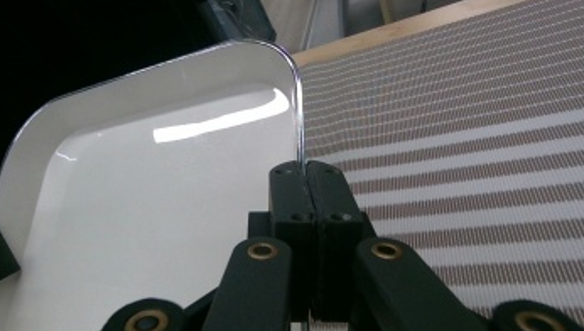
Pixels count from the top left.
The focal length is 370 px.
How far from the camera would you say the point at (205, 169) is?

6.4 in

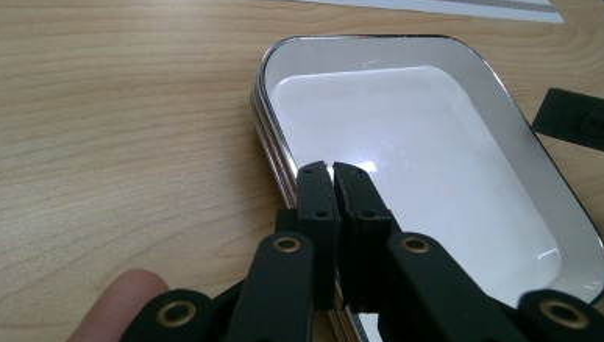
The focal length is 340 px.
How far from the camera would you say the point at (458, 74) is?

8.3 in

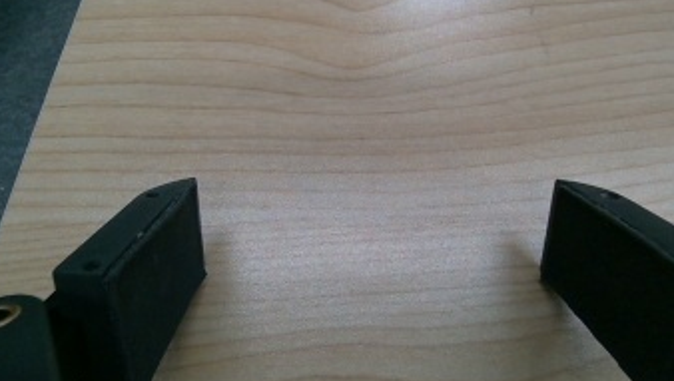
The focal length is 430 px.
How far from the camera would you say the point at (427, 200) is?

4.3 in

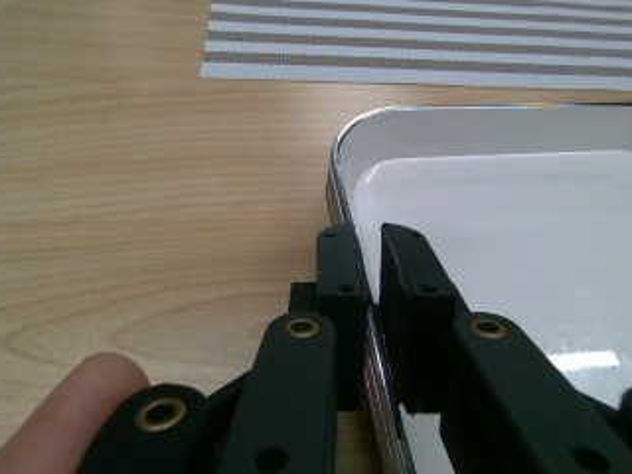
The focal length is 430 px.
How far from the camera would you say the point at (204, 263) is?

5.5 in

